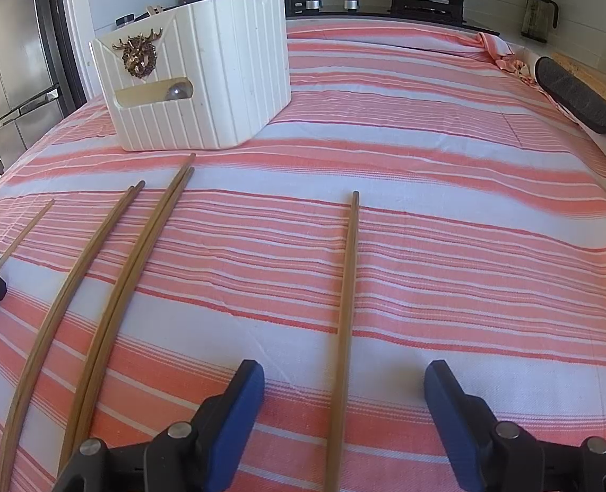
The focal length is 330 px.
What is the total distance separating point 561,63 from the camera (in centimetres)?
30.4

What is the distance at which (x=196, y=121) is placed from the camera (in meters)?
0.240

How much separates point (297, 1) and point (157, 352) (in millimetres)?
986

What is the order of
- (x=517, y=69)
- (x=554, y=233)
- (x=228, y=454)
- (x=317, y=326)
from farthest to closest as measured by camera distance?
(x=517, y=69)
(x=554, y=233)
(x=317, y=326)
(x=228, y=454)

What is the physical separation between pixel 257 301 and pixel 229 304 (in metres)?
0.013

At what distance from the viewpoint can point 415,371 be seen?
11.4 cm

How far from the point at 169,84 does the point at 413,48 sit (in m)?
0.469

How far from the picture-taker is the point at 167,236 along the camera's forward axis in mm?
185

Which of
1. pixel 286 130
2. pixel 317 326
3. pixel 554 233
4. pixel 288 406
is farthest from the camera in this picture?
pixel 286 130

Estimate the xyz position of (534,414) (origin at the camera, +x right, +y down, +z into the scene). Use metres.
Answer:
(0.089, 0.064, 0.090)

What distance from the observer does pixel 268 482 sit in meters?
0.090

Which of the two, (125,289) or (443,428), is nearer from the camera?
(443,428)

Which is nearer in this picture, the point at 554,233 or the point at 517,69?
the point at 554,233

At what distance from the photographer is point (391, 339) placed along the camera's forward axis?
0.125 metres

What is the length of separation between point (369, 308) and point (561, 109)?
40.3 cm

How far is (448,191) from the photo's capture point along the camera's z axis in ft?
0.620

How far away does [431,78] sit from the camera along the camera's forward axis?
36.2 cm

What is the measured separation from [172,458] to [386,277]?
0.118m

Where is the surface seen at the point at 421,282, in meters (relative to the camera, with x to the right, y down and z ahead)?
(0.054, 0.017, 0.143)

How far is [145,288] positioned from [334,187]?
0.410 feet

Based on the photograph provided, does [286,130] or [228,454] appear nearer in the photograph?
[228,454]

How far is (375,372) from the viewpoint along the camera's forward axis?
11.6 centimetres

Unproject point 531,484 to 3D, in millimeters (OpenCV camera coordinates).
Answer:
(47, 50, 42)
